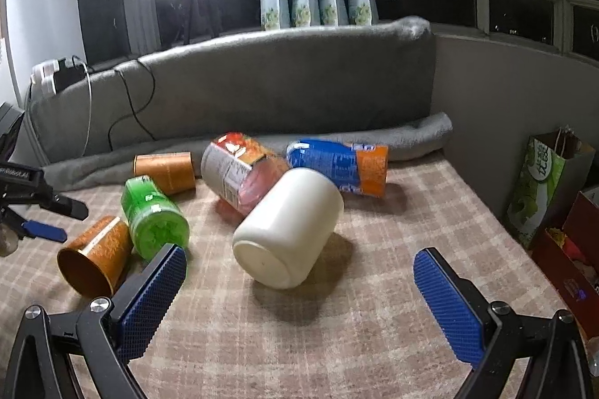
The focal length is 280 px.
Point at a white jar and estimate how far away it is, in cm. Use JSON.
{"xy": [279, 241], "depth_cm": 20.0}
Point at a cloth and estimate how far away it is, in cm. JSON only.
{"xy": [339, 370], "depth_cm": 15.7}
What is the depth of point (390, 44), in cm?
37.2
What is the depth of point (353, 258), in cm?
25.4
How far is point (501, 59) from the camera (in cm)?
37.3
